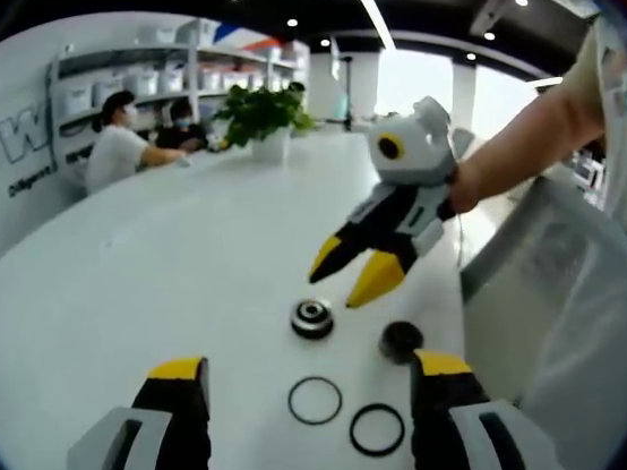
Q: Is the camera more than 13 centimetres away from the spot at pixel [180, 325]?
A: Yes.
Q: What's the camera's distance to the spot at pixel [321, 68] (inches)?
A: About 168.4 inches.
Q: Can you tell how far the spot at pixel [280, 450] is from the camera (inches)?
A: About 4.8 inches.
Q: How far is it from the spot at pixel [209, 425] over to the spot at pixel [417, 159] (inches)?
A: About 11.0 inches.
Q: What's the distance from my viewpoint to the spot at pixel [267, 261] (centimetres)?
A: About 32.6 centimetres.
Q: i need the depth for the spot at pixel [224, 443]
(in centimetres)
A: About 12.1 centimetres.
